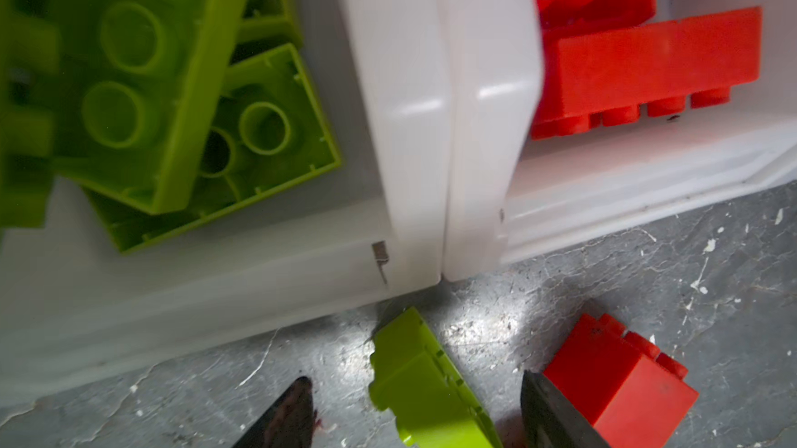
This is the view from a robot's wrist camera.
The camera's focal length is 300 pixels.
### What lateral correction lines the TCP up with the green lego near (443, 422) (cm)?
right 0.7 centimetres

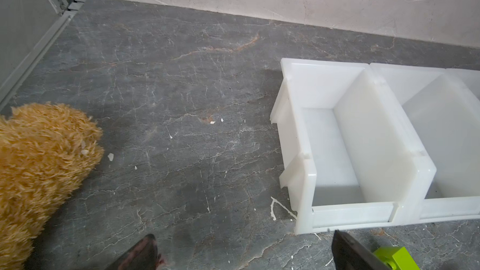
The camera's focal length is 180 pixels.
### What lateral correction lines the TCP up with the brown plush toy (cm)?
left 15.2 centimetres

